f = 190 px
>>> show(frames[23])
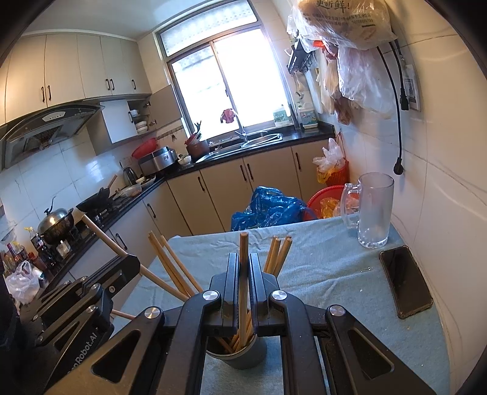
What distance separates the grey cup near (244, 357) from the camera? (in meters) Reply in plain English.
About 0.2 metres.
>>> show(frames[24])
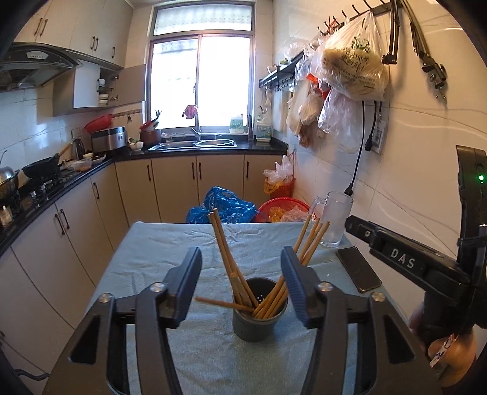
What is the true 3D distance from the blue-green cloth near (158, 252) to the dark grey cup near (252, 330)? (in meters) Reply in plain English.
roughly 0.3 metres
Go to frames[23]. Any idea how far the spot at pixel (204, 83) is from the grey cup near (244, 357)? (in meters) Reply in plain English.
Estimated: 2.2 metres.
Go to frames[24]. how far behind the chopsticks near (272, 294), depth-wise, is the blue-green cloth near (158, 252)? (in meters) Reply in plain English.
My estimate is 0.2 metres.
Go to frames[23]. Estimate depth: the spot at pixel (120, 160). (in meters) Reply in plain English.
It's about 1.6 metres away.
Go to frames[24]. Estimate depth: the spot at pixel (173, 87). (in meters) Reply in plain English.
It's roughly 1.6 metres from the lens.
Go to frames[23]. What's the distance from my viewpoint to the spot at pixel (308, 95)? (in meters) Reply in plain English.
The camera is 1.3 metres from the spot at pixel (308, 95).
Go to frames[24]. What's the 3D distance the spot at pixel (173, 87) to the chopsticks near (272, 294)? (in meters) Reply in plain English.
Close to 2.1 metres.
